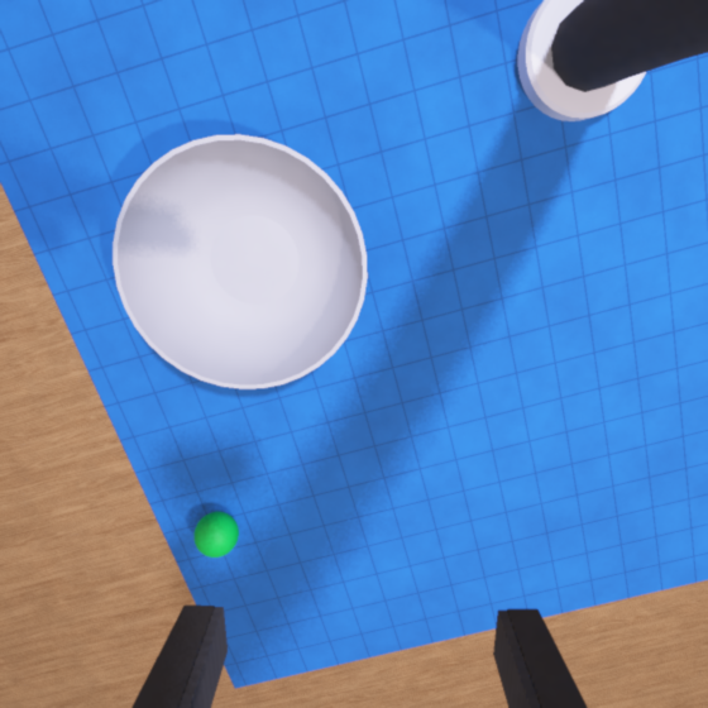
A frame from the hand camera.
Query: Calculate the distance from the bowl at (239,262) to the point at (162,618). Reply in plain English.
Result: approx 53.4 inches
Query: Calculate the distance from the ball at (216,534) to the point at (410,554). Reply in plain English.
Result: approx 7.4 inches
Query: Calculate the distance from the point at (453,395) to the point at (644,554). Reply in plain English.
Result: approx 10.4 inches
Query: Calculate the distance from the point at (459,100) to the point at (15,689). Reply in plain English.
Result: approx 75.5 inches
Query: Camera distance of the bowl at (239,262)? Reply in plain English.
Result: Roughly 16.1 inches from the viewpoint.
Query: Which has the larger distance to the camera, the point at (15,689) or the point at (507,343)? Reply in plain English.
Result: The point at (15,689) lies farther out.
